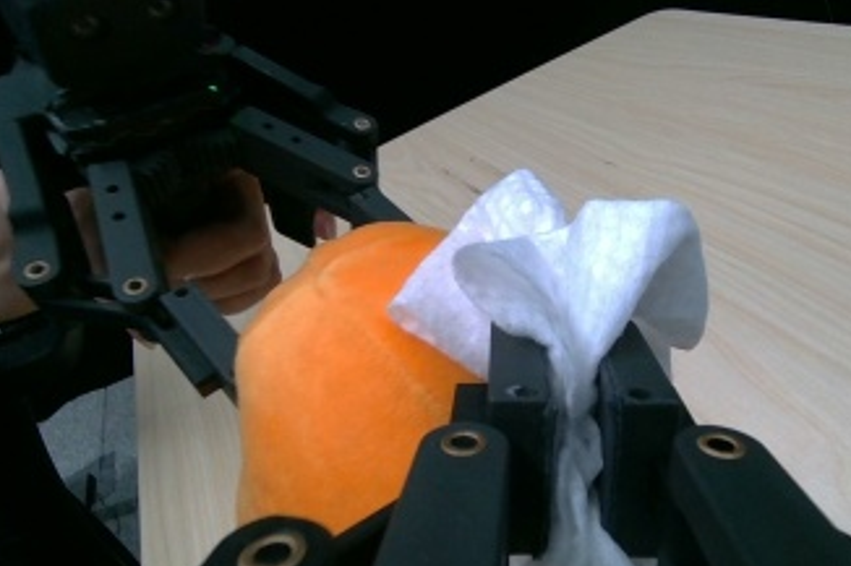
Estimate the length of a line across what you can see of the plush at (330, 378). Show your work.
Physical size ≈ 4.0 cm
Opposite edges: (239, 380), (476, 376)
Apparent size = √((476 - 239)² + (380 - 376)²) = 237 px
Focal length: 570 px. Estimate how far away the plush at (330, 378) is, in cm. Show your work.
Distance from the camera = focal length × physical size / apparent size = 570 × 4.0 / 237 = 9.6 cm
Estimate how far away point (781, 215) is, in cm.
31.1
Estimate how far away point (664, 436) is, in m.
0.076
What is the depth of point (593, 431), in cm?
8.7
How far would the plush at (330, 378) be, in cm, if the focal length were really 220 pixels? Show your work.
Distance from the camera = focal length × physical size / apparent size = 220 × 4.0 / 237 = 3.7 cm
